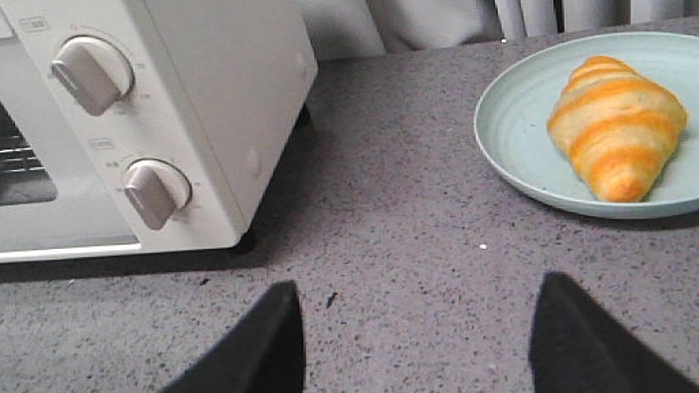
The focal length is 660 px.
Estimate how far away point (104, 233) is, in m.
0.41
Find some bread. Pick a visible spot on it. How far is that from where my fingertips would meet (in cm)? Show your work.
Where the fingertips would meet: at (426, 325), depth ≈ 11.7 cm
Bread: at (618, 124), depth ≈ 40.2 cm
Forward = object depth − fingertip depth = 40.2 − 11.7 = 28.5 cm
Right of the fingertips ≈ 11.7 cm
Down from the fingertips ≈ -4.4 cm
Straight-line distance = √(forward² + right² + down²) = √(28.5² + 11.7² + (-4.4)²) = 31.1 cm
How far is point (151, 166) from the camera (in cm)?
36.5
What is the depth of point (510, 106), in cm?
49.7
